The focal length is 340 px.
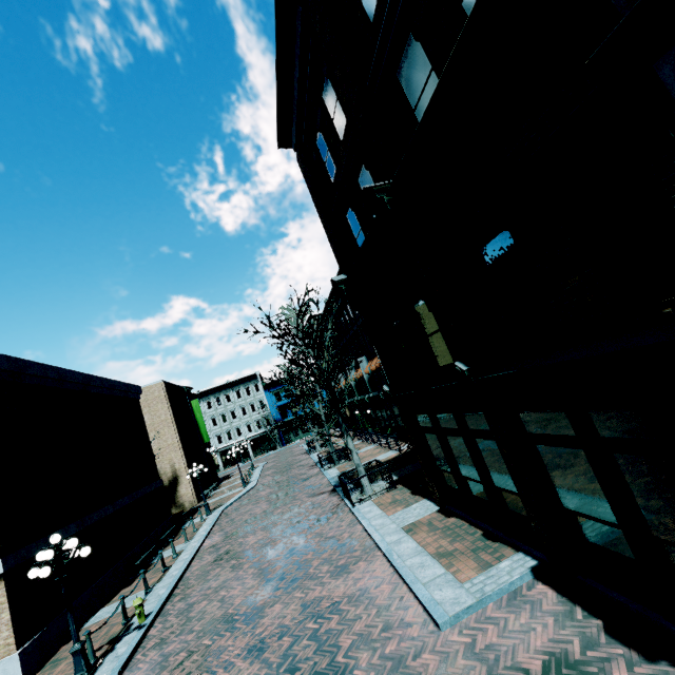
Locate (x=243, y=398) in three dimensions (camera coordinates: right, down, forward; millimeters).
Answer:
(-16213, 10416, 57969)

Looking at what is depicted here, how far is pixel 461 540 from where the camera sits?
8.64 m

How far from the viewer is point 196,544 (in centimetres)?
1731

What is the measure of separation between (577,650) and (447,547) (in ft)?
12.4

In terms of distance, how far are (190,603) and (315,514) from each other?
19.2ft

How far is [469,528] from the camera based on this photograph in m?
9.03

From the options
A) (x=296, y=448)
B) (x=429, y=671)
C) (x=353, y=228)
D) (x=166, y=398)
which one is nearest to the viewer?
(x=429, y=671)

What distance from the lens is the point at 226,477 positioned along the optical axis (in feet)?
143

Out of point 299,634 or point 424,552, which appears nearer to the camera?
point 299,634

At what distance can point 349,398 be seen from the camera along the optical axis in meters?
36.3

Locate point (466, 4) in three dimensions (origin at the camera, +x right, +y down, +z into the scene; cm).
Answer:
(185, -476, 482)

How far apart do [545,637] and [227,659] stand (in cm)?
675

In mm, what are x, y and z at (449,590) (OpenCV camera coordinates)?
(2309, 5192, 6938)

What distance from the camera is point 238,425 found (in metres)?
56.9

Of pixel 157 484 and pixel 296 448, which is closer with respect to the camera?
pixel 157 484

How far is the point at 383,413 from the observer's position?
2920 cm

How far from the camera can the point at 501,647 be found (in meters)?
5.41

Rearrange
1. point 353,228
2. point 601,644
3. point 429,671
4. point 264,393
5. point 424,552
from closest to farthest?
point 601,644 → point 429,671 → point 424,552 → point 353,228 → point 264,393

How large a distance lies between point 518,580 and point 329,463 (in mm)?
19870

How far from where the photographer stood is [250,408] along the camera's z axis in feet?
190

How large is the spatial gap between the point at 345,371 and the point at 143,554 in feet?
77.3

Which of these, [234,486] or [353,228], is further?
[234,486]

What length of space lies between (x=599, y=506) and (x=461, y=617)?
327 centimetres
